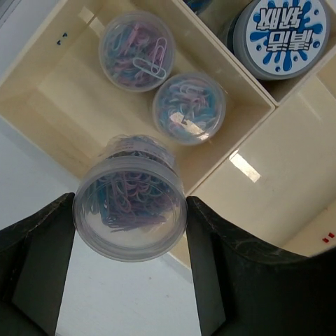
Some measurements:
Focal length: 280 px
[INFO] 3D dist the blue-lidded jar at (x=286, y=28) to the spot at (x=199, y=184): 0.130 metres
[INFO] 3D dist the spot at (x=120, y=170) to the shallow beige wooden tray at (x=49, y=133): 0.139 metres
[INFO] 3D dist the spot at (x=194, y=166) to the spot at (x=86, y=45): 0.153 metres
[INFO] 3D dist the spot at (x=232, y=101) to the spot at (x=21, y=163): 0.224 metres
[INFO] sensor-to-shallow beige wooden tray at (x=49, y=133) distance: 0.242 metres
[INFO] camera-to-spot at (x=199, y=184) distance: 0.228 metres
